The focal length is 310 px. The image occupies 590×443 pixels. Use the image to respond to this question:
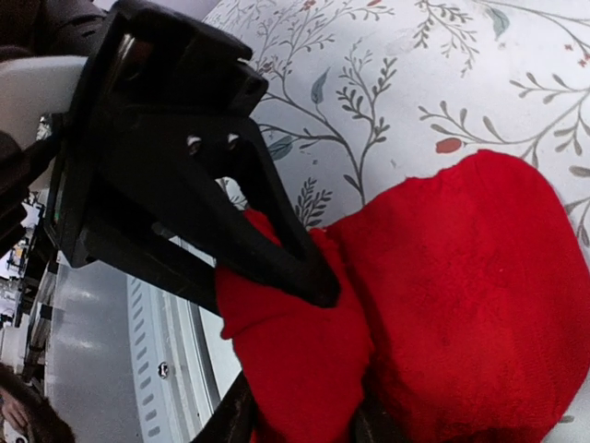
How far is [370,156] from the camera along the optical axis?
0.128 meters

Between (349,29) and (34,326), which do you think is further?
(34,326)

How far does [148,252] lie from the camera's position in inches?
3.47

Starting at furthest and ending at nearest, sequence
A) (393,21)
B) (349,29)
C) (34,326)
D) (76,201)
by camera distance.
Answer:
(34,326)
(349,29)
(393,21)
(76,201)

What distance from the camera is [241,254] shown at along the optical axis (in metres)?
0.083

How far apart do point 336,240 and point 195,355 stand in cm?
10.1

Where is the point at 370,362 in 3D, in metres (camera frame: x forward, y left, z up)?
(0.086, -0.022, -0.043)

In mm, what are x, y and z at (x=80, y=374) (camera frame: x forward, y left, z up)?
(261, 238, -170)

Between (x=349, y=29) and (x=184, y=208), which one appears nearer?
(x=184, y=208)

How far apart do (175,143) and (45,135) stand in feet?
0.159

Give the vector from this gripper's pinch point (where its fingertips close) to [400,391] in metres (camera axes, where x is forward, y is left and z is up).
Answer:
(-0.015, -0.029, 0.003)

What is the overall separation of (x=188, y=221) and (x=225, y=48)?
0.064 m

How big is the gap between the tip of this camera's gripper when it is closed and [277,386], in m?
0.025

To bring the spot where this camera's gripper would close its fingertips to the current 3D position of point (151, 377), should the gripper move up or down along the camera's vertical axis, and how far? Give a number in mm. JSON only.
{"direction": "down", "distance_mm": 47}

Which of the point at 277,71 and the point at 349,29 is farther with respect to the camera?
the point at 277,71

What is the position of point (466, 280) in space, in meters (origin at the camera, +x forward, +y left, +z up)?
(0.080, -0.048, -0.017)

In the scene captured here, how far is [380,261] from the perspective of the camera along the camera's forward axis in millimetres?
99

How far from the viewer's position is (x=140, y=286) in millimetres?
217

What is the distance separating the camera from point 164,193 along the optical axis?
77 millimetres

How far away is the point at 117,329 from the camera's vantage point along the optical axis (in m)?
0.223

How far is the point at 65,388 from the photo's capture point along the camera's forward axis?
0.293 meters

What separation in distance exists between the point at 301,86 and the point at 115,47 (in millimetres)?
128

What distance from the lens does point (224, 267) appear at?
3.60 inches

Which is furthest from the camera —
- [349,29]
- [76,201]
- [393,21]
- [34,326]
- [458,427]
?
[34,326]

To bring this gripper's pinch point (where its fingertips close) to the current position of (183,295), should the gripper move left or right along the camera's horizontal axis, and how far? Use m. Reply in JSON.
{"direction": "left", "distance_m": 0.038}

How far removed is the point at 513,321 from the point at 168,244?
10.3cm
